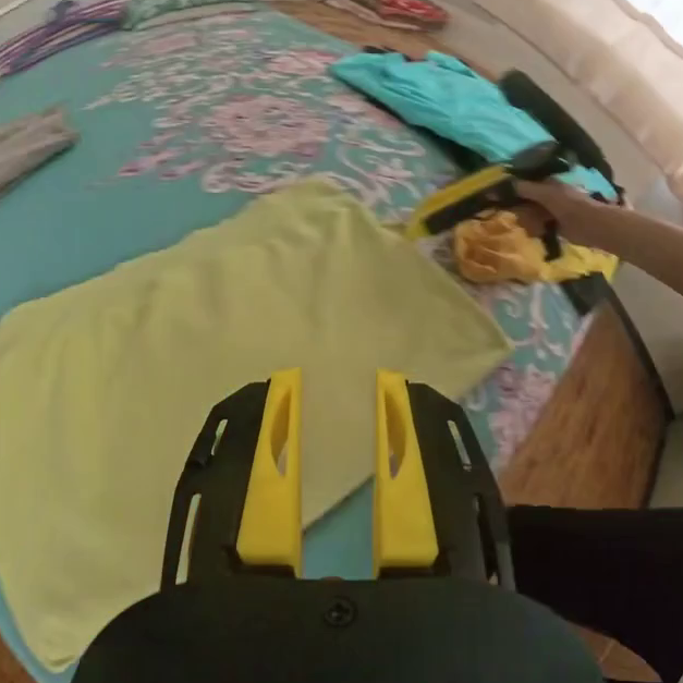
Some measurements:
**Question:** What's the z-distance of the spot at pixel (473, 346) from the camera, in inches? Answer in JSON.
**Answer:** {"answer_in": 11.6}

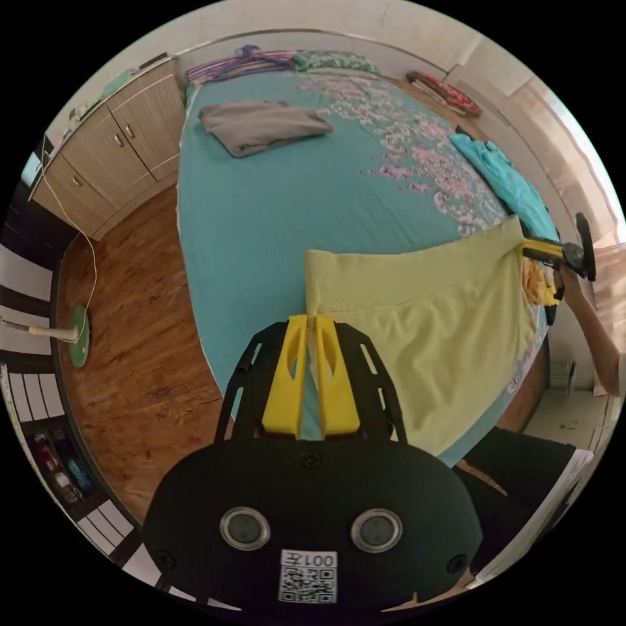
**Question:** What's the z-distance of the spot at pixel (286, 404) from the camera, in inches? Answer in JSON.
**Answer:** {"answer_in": 2.7}

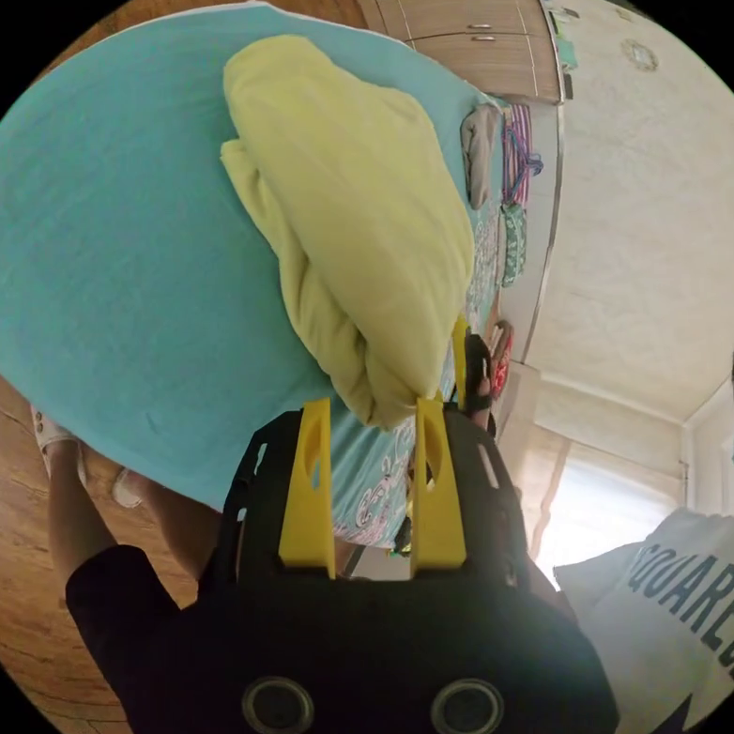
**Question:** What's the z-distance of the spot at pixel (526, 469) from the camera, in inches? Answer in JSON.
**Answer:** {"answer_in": 63.5}

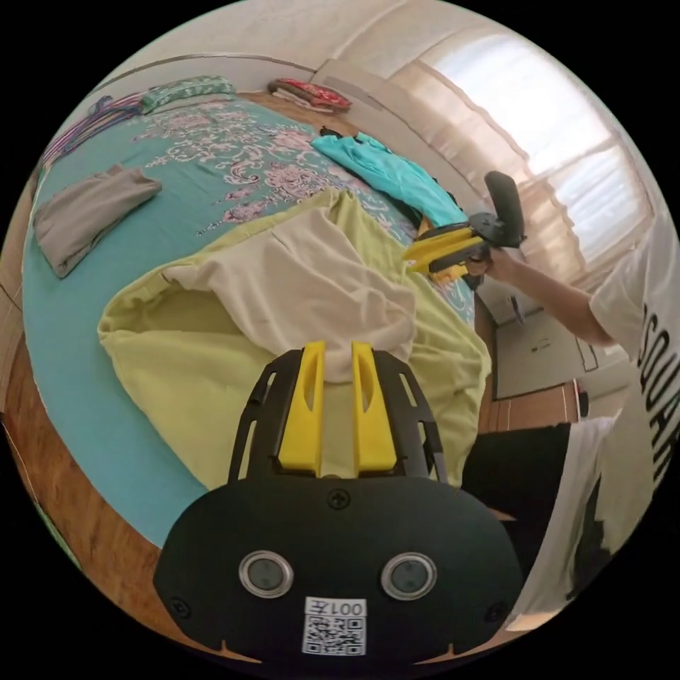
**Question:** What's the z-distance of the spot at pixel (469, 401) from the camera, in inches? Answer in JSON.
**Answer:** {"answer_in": 11.4}

